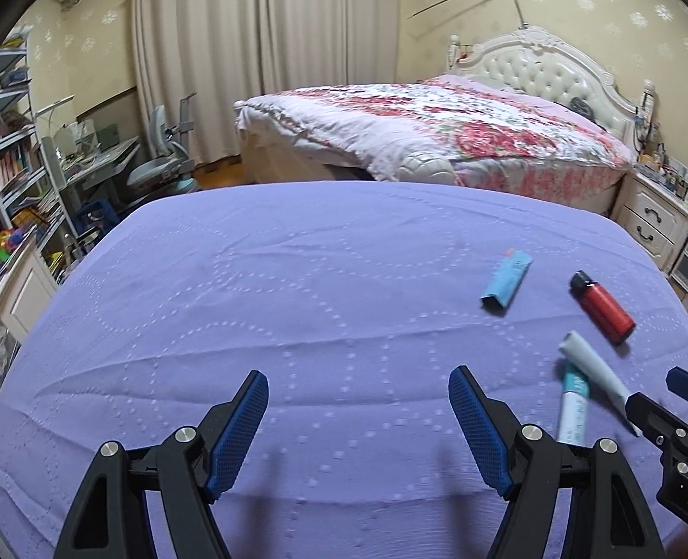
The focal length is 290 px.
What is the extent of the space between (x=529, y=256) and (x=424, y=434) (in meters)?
0.188

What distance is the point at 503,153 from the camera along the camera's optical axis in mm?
526

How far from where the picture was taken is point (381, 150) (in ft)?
1.537

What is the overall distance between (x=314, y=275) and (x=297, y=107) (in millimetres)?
855

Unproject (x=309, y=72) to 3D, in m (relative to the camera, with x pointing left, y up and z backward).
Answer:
(0.337, 1.895, -2.182)

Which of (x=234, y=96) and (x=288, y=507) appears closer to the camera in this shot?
(x=288, y=507)

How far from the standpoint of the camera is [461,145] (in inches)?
19.46

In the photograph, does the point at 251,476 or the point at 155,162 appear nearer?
the point at 251,476

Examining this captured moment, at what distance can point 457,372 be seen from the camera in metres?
0.102

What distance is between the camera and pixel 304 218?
28.9 centimetres

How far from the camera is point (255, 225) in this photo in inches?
11.20

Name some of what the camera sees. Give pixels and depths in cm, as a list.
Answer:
- bare purple tabletop (306, 274): 22.1 cm

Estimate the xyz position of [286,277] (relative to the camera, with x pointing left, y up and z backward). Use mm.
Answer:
(44, 2, -220)

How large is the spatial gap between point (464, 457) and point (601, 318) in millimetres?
159

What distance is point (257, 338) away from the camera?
0.177 metres

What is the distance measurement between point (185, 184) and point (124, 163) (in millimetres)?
510

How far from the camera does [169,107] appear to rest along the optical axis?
5.868ft
